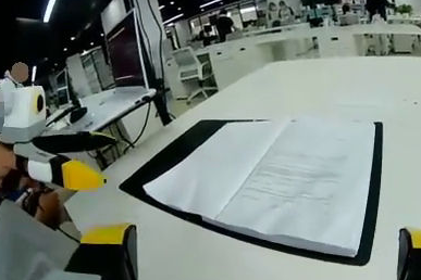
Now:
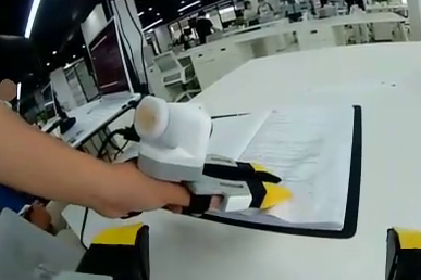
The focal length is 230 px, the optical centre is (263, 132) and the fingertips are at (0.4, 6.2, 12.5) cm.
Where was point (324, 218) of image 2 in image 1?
[339, 242]
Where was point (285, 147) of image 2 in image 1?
[303, 160]
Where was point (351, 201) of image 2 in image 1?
[368, 225]
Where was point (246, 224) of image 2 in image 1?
[257, 240]
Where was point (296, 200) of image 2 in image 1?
[311, 219]
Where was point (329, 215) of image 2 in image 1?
[344, 239]
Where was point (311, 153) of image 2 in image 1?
[330, 171]
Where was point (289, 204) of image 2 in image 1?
[304, 223]
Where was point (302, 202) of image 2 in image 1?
[318, 222]
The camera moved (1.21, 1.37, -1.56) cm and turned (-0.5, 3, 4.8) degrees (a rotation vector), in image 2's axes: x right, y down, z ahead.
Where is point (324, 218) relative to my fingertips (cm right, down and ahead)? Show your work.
Match in image 1: (339, 242)
Lens distortion: too large to triangulate
Depth by eye ≈ 23.8 cm
Right of the camera ≈ 6.8 cm
Down from the camera ≈ 9.7 cm
Offset = (right, down, depth) - fingertips = (6.8, 9.7, 23.8) - (0.4, 6.2, 12.5) = (6.4, 3.5, 11.3) cm
Between the fingers? no
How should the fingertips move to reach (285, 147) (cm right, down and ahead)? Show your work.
Match in image 1: (303, 160)
Lens distortion: small
Corrected for the turn = (303, 160) rotated by (0.5, -3, -4.8) degrees = (293, 155)
Shift in x = 293 - 285 = 8 px, too small to triangulate
Depth by eye ≈ 38.7 cm
Right of the camera = (x - centre x) · depth / focal length = (285 - 263) · 38.7 / 230 = 3.7 cm
Down from the camera = (y - centre y) · depth / focal length = (147 - 132) · 38.7 / 230 = 2.5 cm
Offset = (right, down, depth) - fingertips = (3.7, 2.5, 38.7) - (0.4, 6.2, 12.5) = (3.3, -3.7, 26.2) cm
Between the fingers? no
